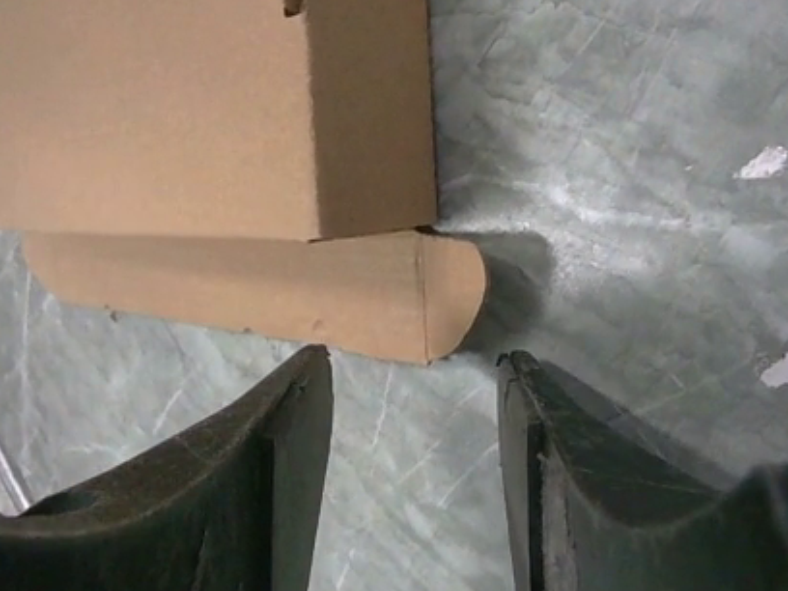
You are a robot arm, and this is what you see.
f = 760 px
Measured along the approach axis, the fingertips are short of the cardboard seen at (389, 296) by 0.8 inches.
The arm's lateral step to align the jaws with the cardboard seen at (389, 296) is 0.4 inches to the left.
